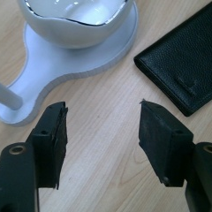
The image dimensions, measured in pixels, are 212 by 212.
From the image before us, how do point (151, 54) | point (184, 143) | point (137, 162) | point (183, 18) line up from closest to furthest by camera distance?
point (184, 143) < point (137, 162) < point (151, 54) < point (183, 18)

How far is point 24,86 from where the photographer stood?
9.74 inches

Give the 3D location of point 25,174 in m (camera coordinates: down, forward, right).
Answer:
(0.021, 0.057, -0.025)

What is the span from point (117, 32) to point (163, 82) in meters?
0.094

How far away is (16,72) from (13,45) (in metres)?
0.052

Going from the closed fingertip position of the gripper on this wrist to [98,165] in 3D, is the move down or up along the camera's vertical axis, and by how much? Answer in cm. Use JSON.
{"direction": "down", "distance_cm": 6.0}

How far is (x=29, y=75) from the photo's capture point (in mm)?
252

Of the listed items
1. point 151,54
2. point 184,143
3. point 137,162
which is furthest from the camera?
point 151,54

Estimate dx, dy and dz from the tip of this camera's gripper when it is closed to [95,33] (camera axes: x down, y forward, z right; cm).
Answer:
(-8.4, 8.8, -0.8)

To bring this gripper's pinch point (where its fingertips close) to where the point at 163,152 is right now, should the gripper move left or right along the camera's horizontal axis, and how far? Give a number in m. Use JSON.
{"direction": "right", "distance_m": 0.027}

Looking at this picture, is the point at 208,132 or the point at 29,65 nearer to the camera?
the point at 208,132

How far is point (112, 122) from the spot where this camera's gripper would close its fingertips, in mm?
120

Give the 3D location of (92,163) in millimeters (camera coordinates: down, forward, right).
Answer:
(65, 219, -16)

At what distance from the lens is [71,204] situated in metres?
0.207

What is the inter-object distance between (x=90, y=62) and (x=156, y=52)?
8.1 cm

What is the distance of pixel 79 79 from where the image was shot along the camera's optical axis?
25.7 centimetres

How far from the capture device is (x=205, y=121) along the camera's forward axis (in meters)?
0.225

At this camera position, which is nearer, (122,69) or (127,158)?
(127,158)

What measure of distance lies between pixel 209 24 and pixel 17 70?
0.263 meters

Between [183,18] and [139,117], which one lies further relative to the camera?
[183,18]

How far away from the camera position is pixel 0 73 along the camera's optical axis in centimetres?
27.4

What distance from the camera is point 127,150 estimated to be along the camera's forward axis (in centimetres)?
22.1

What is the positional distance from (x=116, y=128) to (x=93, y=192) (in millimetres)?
75

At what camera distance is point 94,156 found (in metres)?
0.222

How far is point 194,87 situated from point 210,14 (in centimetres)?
10.2

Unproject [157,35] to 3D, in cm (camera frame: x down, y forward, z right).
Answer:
(-9.5, 26.8, 6.9)

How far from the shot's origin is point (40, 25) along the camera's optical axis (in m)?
0.191
